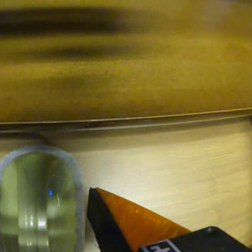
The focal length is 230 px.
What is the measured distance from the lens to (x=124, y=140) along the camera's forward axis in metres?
0.126

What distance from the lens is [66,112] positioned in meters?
0.089

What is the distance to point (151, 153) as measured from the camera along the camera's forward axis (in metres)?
0.127

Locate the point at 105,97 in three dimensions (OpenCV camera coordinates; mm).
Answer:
(-9, -13, 95)

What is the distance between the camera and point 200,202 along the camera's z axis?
12.5cm

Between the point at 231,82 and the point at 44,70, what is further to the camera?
the point at 231,82

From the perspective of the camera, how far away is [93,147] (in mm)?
121

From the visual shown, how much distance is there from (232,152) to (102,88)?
9.9 centimetres

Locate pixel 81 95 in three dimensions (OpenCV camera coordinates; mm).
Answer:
(-18, -14, 93)

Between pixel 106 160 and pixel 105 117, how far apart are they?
0.126ft

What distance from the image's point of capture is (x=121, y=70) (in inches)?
4.04

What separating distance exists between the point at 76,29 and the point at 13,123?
0.066 metres

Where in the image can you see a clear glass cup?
(38, 208)

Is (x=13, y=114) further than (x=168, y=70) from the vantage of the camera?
No

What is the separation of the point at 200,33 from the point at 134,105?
0.077 meters

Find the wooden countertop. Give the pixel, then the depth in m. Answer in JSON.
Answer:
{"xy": [91, 72], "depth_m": 0.099}

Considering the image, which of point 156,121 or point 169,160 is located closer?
point 156,121

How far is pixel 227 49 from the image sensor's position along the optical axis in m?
0.128

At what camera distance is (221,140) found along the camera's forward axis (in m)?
0.140

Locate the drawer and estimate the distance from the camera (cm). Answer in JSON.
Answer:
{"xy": [169, 171], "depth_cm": 12.6}
